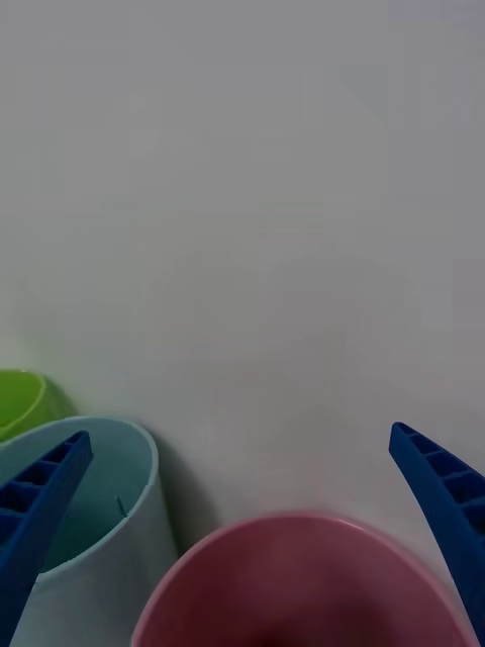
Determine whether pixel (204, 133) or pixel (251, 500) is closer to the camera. pixel (204, 133)
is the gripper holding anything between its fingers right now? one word No
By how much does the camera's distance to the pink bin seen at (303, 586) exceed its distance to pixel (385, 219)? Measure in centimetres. 9.1
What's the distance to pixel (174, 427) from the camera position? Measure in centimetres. 34.4
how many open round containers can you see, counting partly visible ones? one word Three
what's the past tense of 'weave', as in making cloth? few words Wove
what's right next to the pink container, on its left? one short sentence A pale blue round container is just left of the pink one.
